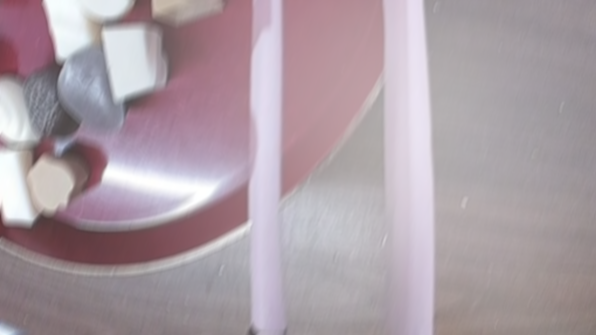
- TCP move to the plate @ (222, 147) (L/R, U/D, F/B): left: 47 millimetres, up: 11 millimetres, forward: 76 millimetres
